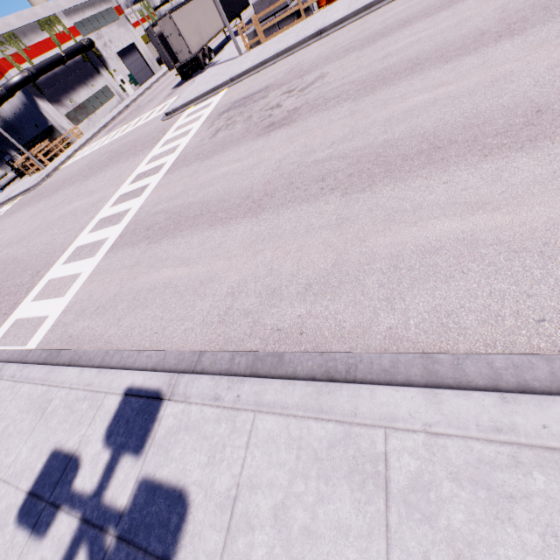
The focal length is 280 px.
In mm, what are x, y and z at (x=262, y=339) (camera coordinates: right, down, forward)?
(-225, 780, 3699)

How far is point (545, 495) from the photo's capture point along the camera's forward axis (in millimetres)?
1703

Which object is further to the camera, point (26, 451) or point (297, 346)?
point (26, 451)

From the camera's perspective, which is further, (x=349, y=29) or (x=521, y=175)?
(x=349, y=29)

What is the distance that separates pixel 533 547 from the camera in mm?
1608

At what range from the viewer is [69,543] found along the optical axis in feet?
9.34

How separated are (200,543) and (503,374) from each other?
288 cm

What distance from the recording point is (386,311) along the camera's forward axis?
10.4ft

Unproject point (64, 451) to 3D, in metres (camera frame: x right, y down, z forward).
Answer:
(-2.82, 2.23, 3.66)

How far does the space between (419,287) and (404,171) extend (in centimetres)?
231

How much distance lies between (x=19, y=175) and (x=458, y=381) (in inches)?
1979

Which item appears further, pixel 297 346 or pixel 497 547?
pixel 297 346

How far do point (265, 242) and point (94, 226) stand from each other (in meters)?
8.32

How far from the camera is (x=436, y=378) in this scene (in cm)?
250

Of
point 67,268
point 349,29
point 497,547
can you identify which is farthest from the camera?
point 349,29

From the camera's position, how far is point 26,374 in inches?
205

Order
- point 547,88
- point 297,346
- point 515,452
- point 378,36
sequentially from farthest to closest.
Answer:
1. point 378,36
2. point 547,88
3. point 297,346
4. point 515,452

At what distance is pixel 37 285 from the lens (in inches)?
348

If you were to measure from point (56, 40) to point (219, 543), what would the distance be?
4976 centimetres

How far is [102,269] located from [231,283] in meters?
4.69

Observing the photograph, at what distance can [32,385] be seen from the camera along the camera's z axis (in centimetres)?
494

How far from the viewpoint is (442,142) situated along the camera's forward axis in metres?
4.54

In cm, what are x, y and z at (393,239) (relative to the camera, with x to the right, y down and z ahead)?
(152, -55, 376)
